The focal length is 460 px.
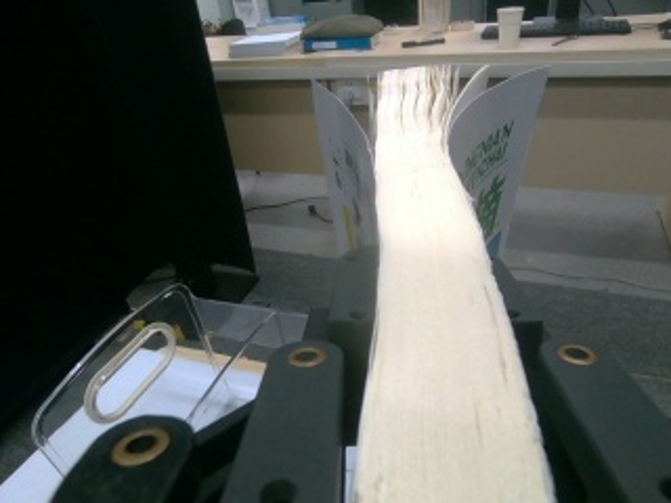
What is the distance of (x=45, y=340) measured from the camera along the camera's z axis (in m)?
1.280

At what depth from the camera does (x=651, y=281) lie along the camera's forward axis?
57.40 inches

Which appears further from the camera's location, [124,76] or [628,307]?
[628,307]

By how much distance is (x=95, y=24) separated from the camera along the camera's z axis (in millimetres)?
1162

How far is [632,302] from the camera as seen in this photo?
1389mm

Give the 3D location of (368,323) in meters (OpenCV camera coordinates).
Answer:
(0.006, 0.013, 0.080)

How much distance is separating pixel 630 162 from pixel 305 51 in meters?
1.098

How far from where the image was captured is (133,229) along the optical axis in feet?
4.746

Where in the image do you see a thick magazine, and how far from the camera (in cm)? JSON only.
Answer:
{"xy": [435, 315], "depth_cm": 7.7}

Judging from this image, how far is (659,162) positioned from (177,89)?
54.16 inches

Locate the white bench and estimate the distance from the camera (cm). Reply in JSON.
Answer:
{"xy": [30, 476], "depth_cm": 40.9}

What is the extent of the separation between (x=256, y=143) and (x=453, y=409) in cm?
176.2

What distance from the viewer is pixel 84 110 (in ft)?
4.052

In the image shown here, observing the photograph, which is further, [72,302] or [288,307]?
[288,307]

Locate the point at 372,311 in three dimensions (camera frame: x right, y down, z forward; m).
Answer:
(0.007, 0.011, 0.083)

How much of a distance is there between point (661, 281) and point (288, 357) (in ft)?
5.814

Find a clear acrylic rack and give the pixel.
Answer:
[156, 346]

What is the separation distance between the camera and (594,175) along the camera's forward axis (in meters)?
1.337

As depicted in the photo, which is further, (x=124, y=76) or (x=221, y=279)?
(x=221, y=279)

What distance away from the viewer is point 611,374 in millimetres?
64
